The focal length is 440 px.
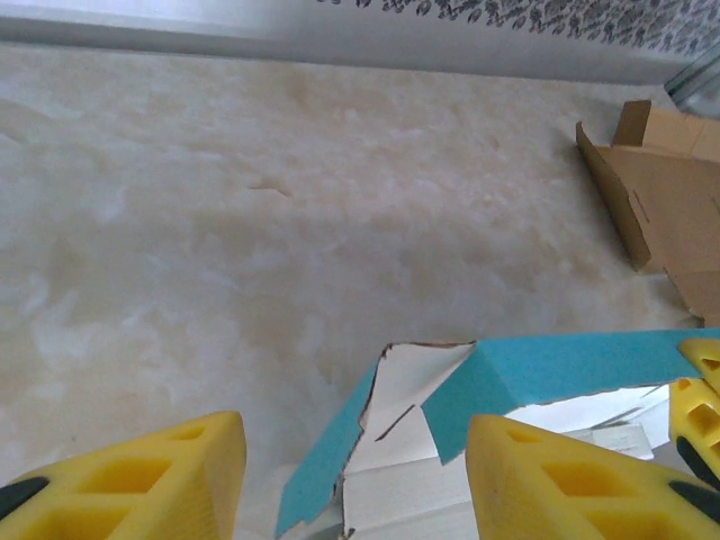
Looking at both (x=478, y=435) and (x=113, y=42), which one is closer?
(x=478, y=435)

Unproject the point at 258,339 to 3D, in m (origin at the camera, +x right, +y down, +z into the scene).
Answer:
(-0.054, 0.038, 0.254)

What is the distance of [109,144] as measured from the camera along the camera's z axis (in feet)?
0.879

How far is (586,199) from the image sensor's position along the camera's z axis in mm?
429

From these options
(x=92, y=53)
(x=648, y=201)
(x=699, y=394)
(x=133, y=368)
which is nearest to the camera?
(x=699, y=394)

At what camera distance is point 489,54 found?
461 mm

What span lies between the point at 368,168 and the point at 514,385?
23.6cm

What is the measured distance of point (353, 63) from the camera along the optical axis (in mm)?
390

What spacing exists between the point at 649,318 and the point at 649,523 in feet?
1.324

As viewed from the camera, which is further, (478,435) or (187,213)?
(187,213)

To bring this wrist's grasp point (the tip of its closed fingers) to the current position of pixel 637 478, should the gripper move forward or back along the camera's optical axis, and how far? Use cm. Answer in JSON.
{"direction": "back", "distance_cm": 2.9}

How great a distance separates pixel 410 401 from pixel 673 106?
65.4 centimetres

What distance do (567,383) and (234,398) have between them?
0.166 metres

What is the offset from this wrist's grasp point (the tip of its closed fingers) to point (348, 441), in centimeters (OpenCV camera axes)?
(-0.2, 2.0, 4.9)

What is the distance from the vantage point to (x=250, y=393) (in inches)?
9.46

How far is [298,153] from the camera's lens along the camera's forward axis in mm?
319

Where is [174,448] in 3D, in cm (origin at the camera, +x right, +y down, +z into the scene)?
(-3.0, 2.9, 7.4)

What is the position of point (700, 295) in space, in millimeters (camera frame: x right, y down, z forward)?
(340, 21, 427)

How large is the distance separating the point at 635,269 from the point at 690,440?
0.282 metres

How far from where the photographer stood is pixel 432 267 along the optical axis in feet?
1.059

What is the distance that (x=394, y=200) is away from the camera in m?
0.335

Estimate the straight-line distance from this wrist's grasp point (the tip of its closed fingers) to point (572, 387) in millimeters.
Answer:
84

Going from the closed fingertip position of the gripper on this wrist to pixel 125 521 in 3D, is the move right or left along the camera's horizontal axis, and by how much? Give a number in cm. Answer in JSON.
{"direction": "left", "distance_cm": 2.9}

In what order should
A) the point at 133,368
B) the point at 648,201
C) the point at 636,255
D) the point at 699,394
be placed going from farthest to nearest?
the point at 648,201 > the point at 636,255 > the point at 133,368 > the point at 699,394

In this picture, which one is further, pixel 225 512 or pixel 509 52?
pixel 509 52

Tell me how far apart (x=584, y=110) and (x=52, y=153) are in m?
0.513

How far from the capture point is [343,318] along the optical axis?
11.01 inches
